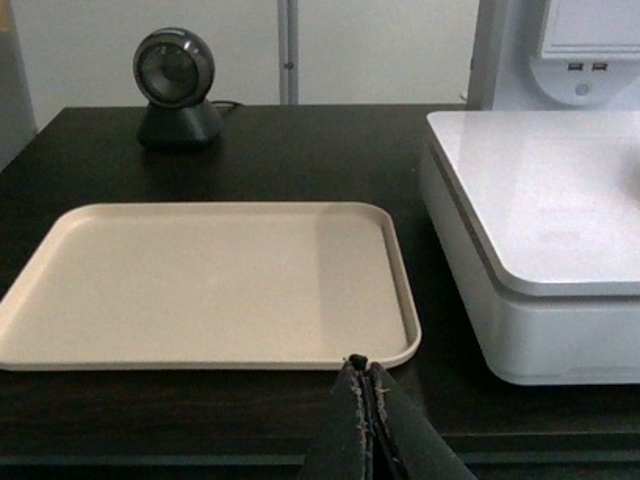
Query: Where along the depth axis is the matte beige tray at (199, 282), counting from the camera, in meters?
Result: 0.505 metres.
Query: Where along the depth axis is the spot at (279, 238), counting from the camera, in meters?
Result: 0.558 metres.
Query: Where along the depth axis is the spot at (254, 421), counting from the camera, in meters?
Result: 0.383 metres.
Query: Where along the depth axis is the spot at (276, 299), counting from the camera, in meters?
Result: 0.482 metres.
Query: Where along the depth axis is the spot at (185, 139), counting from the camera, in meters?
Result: 0.728 metres.
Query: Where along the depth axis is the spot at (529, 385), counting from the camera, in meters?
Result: 0.405 metres.
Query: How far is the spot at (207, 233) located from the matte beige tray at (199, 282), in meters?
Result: 0.074 metres.
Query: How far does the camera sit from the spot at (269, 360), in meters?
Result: 0.411 metres.
